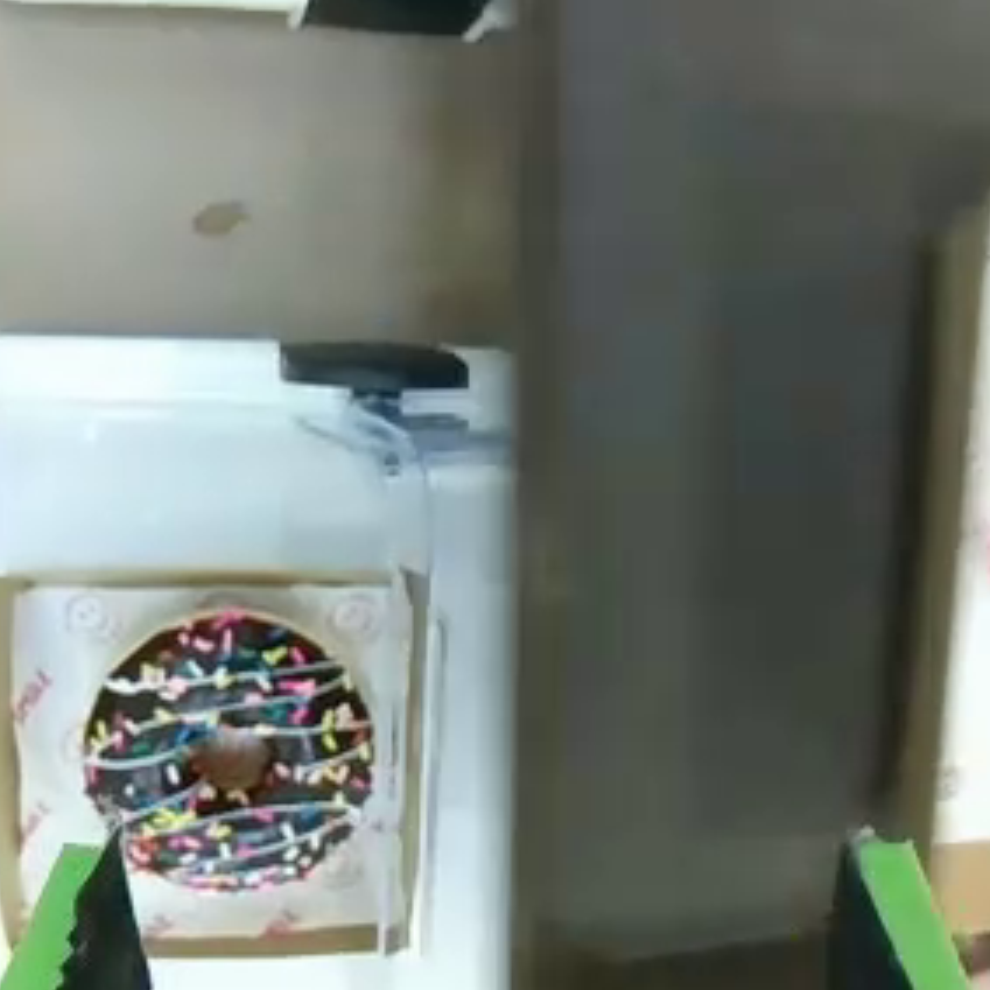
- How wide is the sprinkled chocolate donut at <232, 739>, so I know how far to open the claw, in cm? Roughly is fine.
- approximately 9 cm
